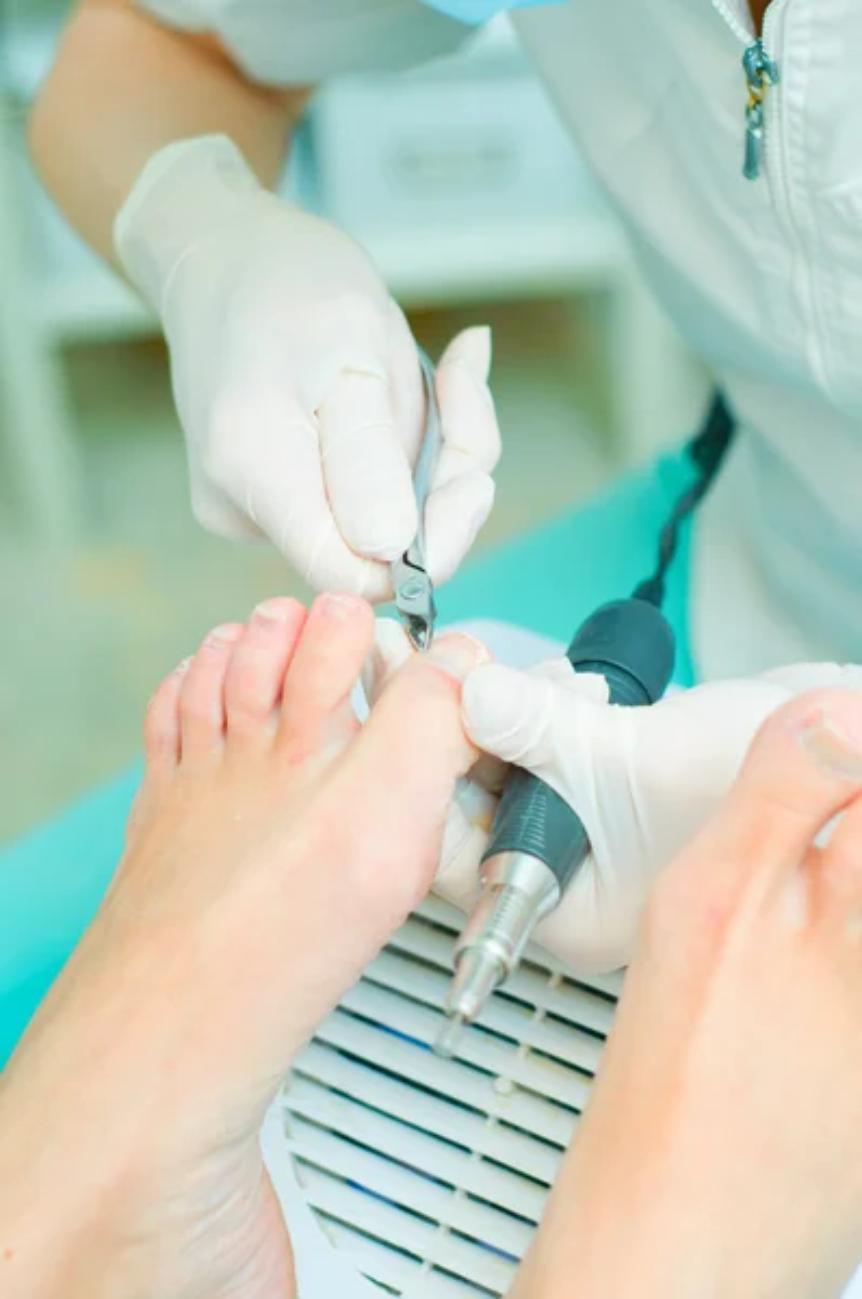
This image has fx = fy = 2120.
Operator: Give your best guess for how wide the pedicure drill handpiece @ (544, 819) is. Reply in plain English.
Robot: Something like 0.9 in.
